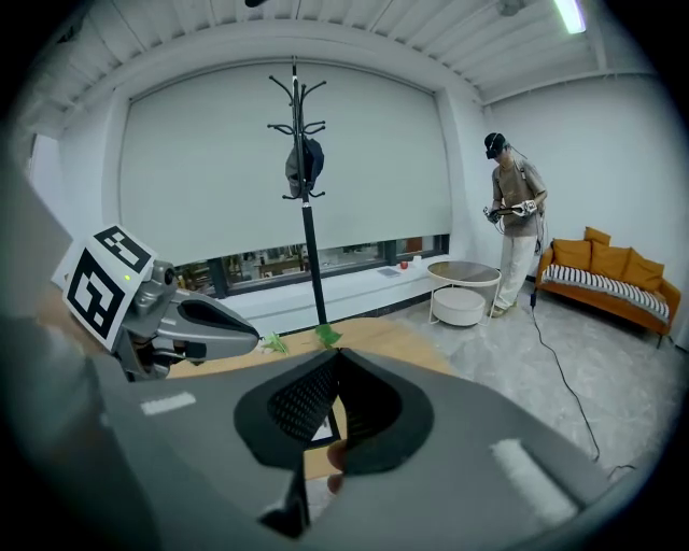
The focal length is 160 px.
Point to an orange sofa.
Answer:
(608, 270)

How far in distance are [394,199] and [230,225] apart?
144.9 centimetres

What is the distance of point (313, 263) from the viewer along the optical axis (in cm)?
85.2

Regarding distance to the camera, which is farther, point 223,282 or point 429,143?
point 429,143

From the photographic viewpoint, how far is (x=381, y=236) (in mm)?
1494

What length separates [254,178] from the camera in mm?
1067

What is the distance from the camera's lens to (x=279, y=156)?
108.2 cm

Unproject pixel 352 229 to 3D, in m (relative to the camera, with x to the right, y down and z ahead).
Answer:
(0.090, -0.344, 1.396)

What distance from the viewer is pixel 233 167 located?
3.251ft

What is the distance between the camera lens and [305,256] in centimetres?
157.3

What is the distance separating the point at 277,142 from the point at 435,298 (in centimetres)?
182.6

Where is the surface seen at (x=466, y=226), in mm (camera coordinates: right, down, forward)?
(1445, -492, 1583)

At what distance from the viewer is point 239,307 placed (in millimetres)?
1068

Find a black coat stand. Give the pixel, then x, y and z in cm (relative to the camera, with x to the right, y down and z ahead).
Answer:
(310, 230), at (-16.2, -19.5, 80.8)

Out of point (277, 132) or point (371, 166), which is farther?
point (371, 166)

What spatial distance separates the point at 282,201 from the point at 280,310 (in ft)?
2.758

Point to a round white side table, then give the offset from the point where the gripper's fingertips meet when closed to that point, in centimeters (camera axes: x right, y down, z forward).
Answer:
[463,292], offset (112.8, 16.3, 118.3)

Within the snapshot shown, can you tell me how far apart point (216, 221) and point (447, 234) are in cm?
243.3

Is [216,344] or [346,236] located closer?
[216,344]

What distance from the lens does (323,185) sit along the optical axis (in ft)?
4.051
